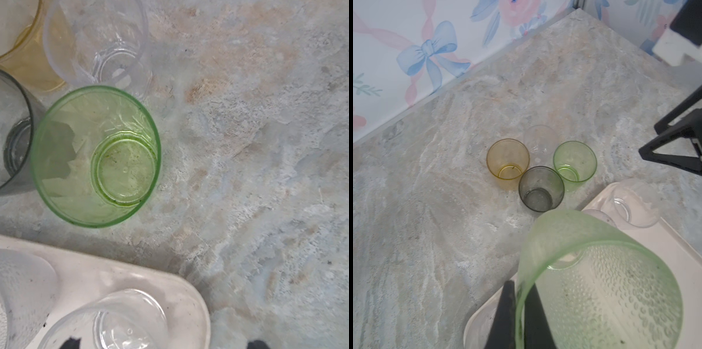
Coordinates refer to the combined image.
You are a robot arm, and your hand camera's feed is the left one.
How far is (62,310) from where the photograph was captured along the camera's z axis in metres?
0.243

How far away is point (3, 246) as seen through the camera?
24.7 cm

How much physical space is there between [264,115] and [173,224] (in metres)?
0.105

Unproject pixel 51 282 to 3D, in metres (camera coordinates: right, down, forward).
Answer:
(-0.090, 0.073, 0.228)

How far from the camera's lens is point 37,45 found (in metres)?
0.193

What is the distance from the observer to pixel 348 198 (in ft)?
0.770

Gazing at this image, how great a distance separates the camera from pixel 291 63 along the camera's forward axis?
24.7cm

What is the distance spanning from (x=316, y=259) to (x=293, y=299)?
31 millimetres

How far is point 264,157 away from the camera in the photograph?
0.243m

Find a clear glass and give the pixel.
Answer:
[127, 335]

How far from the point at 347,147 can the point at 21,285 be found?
237mm

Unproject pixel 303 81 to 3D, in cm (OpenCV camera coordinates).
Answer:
(9.7, -6.6, 24.5)

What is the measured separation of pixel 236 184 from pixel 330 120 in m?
0.083

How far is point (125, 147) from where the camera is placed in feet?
0.825

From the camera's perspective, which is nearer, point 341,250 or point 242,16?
point 341,250

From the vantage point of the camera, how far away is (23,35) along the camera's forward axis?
0.194 m

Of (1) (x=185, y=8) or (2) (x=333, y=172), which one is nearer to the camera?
(2) (x=333, y=172)
